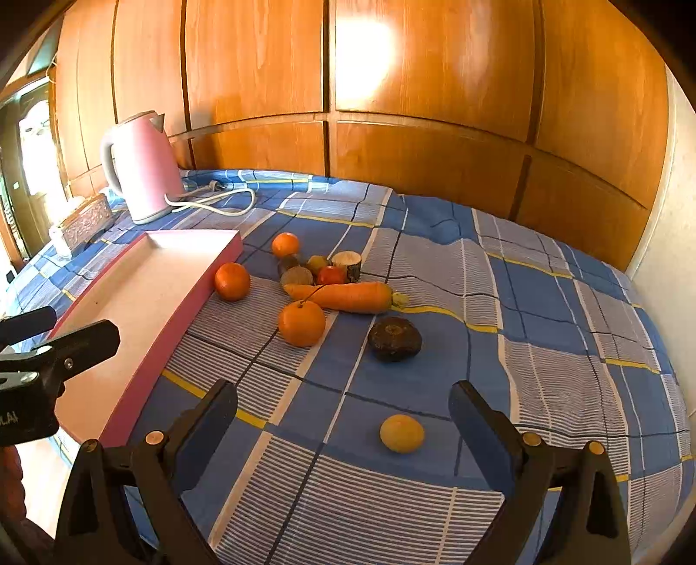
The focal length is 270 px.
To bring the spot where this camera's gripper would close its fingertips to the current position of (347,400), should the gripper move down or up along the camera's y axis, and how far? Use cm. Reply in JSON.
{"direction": "down", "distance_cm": 3.5}

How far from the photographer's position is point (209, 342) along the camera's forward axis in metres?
0.223

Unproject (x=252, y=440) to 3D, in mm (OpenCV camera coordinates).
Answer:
(-62, 95, 160)

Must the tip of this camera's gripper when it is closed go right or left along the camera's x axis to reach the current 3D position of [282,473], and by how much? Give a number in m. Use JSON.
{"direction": "left", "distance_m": 0.040}

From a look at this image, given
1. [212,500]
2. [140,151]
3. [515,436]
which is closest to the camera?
[515,436]

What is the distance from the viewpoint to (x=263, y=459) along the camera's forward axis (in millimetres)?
150

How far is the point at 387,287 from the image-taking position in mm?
250

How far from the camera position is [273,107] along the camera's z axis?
1.414 ft

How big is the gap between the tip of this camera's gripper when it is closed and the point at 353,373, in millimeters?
80

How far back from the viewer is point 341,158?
0.479 metres

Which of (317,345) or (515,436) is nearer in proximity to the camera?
(515,436)

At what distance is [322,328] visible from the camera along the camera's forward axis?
224mm

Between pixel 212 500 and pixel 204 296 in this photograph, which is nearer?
pixel 212 500

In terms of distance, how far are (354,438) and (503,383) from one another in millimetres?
129

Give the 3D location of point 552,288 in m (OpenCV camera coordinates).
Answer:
(0.297, -0.021, 0.293)

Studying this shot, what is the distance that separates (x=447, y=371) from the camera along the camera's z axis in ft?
0.668

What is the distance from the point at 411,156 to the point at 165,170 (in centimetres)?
50.0

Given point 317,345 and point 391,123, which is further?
point 391,123

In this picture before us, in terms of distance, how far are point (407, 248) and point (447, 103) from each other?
29.7 cm

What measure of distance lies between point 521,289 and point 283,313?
0.958ft

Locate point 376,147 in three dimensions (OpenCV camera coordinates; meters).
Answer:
(0.064, -0.296, 0.445)

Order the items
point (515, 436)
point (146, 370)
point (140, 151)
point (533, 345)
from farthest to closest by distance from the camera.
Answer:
point (140, 151) > point (533, 345) > point (146, 370) > point (515, 436)

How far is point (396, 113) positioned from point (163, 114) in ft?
1.515

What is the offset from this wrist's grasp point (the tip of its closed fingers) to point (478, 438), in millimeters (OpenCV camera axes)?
(46, 11, -53)

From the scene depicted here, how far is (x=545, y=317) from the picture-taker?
0.839ft

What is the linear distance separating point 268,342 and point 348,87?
18.31 inches

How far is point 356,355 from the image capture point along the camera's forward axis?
0.724 ft
